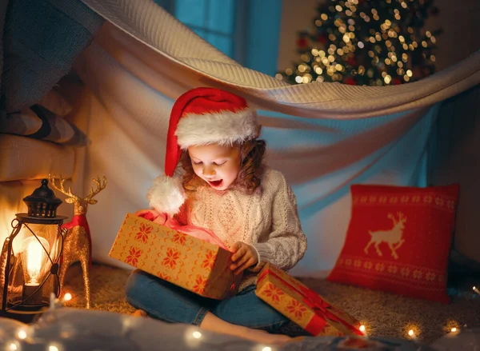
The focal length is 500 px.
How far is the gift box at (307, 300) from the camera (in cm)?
98.7
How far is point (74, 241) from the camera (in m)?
1.27
